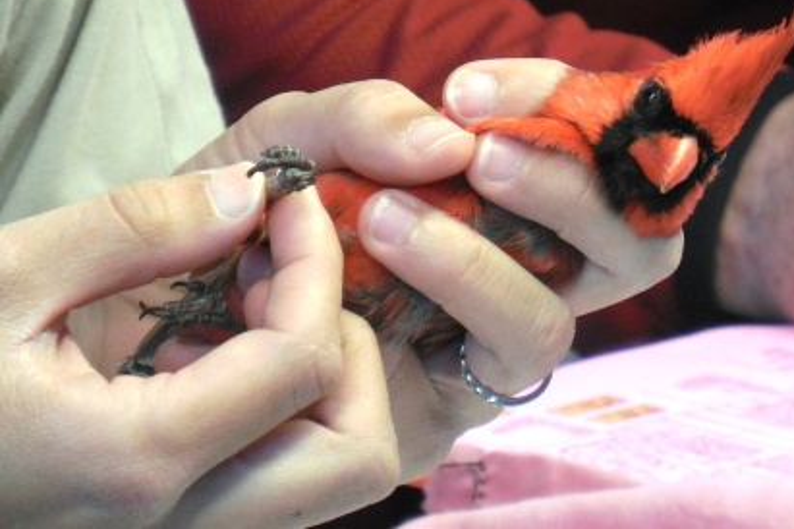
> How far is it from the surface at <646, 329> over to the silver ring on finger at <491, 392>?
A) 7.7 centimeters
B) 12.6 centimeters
B)
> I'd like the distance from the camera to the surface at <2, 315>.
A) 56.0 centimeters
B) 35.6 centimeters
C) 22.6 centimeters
C)
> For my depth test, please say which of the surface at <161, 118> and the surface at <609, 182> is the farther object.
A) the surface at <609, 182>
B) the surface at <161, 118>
B)
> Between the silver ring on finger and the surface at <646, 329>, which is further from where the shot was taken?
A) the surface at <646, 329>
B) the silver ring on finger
A)
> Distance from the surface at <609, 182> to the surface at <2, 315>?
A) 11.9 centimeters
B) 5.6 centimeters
A)
